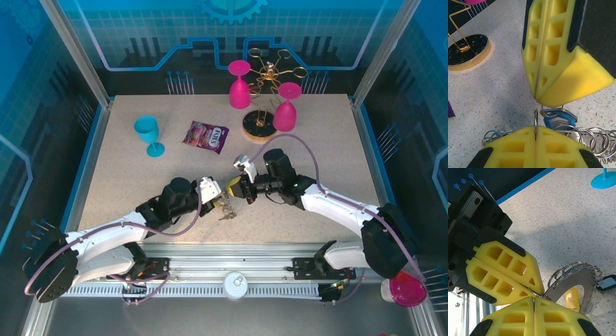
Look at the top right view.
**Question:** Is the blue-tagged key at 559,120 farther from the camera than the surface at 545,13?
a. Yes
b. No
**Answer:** a

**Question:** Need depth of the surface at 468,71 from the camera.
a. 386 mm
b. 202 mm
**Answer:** a

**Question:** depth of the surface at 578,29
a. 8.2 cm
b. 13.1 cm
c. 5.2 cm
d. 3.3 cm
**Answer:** c

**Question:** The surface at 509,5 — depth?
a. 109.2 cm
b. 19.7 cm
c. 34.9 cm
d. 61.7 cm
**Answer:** d

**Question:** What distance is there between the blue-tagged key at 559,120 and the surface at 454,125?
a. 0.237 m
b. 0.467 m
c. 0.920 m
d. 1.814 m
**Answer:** a

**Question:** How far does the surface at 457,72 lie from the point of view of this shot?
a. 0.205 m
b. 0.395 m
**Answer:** b

